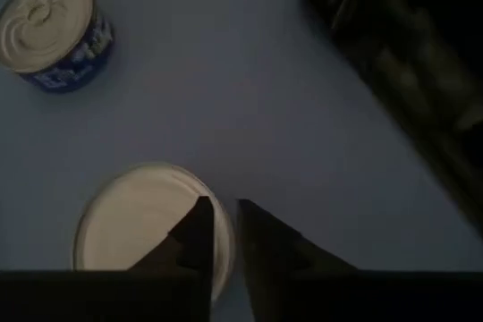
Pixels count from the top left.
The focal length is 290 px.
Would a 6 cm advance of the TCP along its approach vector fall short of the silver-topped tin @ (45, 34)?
Yep.
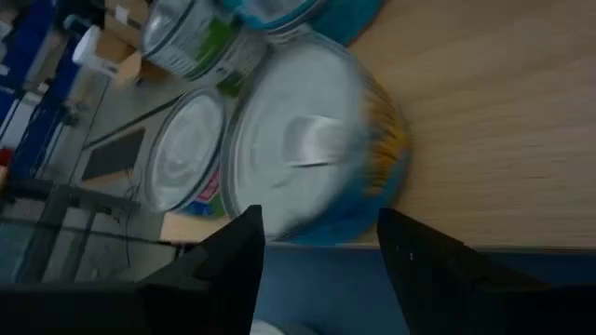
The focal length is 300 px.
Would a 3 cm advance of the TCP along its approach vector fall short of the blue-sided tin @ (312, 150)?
Nope.
